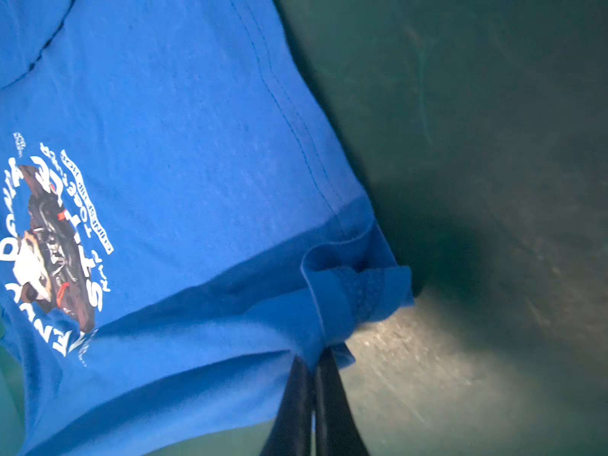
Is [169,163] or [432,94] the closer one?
[432,94]

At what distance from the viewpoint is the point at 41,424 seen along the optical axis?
29.7cm

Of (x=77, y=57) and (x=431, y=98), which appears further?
(x=77, y=57)

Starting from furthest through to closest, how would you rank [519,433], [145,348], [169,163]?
[145,348] > [169,163] > [519,433]

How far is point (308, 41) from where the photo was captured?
0.345ft

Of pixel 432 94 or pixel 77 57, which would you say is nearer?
pixel 432 94

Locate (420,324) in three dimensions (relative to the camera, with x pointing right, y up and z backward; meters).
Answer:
(0.049, -0.038, -0.109)

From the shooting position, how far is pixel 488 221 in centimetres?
9.1

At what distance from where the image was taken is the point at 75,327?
26.4 cm

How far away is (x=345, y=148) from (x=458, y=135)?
0.135ft

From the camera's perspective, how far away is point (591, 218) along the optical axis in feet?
0.257

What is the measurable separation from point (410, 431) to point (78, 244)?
280mm

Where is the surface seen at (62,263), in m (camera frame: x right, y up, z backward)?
(-0.234, -0.032, -0.249)

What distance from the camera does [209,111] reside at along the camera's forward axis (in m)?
0.130

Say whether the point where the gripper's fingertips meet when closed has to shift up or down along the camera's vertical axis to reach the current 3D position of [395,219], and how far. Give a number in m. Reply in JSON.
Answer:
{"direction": "up", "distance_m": 0.050}

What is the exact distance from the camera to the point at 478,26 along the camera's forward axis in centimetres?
8.0

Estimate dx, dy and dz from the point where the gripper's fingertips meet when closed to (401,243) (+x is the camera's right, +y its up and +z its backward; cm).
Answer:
(4.1, 4.1, -1.0)

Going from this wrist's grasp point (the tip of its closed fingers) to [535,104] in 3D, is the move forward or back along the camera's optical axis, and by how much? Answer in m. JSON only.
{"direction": "back", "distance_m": 0.018}

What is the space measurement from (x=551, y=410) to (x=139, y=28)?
0.252 metres

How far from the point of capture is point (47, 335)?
0.298m

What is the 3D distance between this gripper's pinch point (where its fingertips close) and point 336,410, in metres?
0.029

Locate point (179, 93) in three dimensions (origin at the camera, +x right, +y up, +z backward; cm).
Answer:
(-6.7, 6.9, -13.6)

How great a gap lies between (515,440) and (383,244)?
87 millimetres

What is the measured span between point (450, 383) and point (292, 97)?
13.2 cm

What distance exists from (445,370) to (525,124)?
9.2cm

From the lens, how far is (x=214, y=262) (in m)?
0.150

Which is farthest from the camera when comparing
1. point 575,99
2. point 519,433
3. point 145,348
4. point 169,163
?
point 145,348
